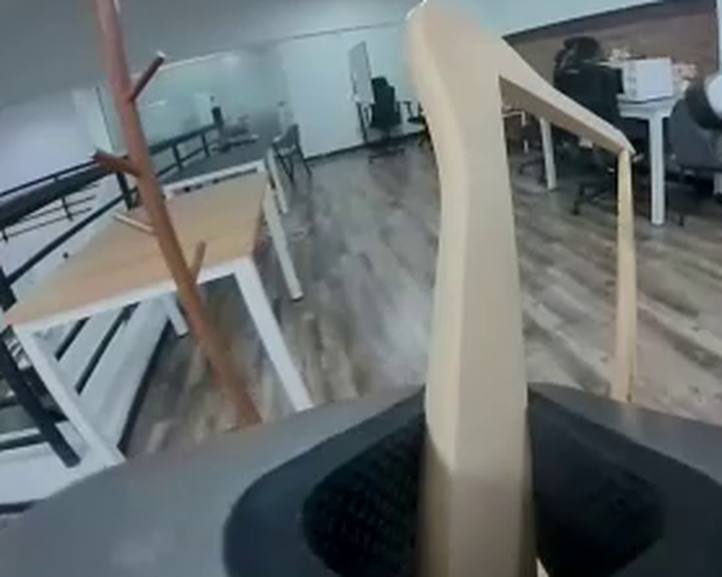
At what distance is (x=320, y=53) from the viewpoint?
487.8 cm

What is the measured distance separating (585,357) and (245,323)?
1.720 m

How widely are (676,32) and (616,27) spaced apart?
0.550 meters

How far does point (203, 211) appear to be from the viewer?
1.528 meters

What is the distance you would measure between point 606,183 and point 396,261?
65.73 inches

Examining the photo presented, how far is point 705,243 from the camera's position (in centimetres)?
158.5

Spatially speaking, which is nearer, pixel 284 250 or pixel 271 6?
pixel 284 250

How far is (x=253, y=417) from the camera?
822mm

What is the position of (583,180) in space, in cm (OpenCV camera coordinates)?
(179.6, -83.7, 275.9)

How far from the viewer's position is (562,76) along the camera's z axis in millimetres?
1929

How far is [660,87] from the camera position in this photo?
1595 millimetres

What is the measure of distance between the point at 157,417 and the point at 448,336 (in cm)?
193.3

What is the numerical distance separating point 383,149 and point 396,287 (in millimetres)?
3953

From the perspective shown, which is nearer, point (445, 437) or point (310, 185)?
point (445, 437)

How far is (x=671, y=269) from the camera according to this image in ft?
5.037

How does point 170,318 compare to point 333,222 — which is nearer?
point 170,318

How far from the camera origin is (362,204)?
11.949 feet

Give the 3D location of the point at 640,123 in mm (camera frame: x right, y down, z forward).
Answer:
(1640, -937, 1789)

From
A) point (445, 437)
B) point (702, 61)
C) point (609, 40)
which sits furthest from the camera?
point (609, 40)

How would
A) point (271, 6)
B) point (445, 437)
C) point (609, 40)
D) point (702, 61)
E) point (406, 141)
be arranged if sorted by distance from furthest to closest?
point (406, 141), point (271, 6), point (609, 40), point (702, 61), point (445, 437)

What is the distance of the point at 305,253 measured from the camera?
2.904m

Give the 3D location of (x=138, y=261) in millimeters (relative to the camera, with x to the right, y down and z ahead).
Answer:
(-667, -59, 1170)

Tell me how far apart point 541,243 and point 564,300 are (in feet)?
2.005
